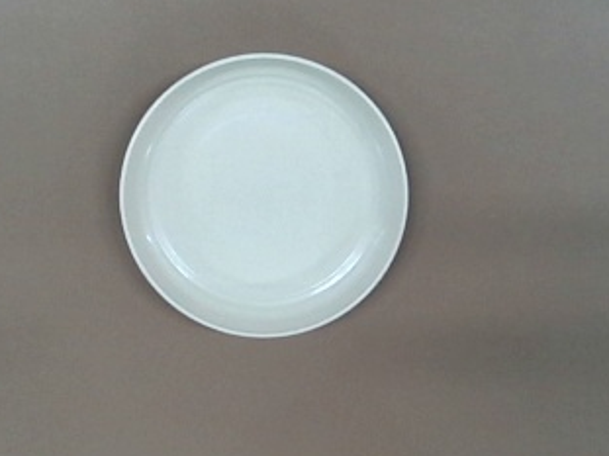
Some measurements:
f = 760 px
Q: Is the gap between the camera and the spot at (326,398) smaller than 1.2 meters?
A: yes
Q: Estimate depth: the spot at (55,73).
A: 0.519 meters
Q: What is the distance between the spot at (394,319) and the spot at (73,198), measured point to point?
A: 0.253 meters
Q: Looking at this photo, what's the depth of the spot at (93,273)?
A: 0.553 meters
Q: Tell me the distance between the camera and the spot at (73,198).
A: 0.540 meters
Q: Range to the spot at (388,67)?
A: 0.530 meters
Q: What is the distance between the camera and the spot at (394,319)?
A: 0.572 meters
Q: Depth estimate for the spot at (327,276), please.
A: 0.553 meters
